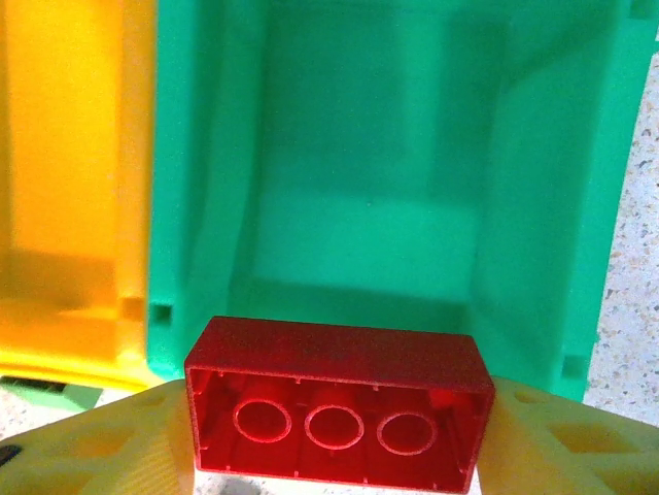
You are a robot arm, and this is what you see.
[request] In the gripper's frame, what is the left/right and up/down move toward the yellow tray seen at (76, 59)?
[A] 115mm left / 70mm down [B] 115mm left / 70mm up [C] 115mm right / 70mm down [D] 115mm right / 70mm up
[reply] B
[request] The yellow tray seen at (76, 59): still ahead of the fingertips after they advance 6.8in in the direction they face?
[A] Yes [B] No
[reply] B
